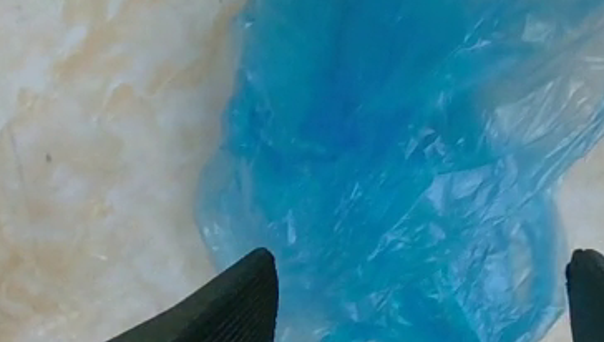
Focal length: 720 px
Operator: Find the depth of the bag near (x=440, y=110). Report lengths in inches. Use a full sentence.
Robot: The distance between the lens and the bag near (x=440, y=110) is 8.4 in.
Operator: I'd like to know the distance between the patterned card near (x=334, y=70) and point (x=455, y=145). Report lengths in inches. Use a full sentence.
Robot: I can't spot any patterned card.
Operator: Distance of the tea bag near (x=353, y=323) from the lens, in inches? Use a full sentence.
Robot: No tea bag in view, so I can't say.
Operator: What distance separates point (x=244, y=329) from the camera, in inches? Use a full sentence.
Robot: From where the picture was taken, point (x=244, y=329) is about 4.9 in away.
